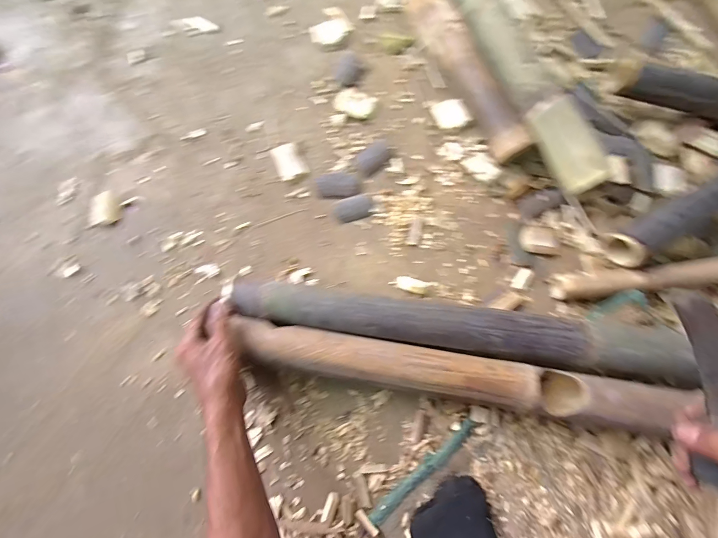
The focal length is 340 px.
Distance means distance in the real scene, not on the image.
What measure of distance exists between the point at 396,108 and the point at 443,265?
288 millimetres

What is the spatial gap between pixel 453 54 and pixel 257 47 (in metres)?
0.350

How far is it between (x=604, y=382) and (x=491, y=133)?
39.9 cm

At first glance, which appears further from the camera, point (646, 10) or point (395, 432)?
point (646, 10)

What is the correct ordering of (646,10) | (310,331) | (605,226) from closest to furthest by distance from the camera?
(310,331) < (605,226) < (646,10)

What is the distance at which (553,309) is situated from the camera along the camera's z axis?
1.717 feet

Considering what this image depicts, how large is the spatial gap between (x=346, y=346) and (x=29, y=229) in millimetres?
556

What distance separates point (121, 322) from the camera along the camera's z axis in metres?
0.538

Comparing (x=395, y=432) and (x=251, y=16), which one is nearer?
(x=395, y=432)

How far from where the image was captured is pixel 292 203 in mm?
556

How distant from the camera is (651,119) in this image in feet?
1.867

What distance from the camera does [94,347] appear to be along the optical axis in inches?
20.79

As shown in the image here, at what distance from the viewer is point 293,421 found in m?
0.495

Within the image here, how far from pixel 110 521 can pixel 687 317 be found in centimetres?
74.7

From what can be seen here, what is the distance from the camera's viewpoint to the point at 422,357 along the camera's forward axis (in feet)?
1.449

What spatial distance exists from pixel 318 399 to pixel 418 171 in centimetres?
39.8

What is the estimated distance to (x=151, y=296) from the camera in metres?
0.530

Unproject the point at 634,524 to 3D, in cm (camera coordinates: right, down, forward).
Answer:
(37.6, 34.9, 45.7)

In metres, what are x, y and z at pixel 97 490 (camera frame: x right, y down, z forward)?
(-0.365, 0.310, 0.469)

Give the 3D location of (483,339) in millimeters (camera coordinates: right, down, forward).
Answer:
(163, 92, 439)

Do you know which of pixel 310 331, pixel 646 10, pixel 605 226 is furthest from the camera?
pixel 646 10

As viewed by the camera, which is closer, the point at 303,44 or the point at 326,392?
the point at 326,392

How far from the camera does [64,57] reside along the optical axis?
0.605 m
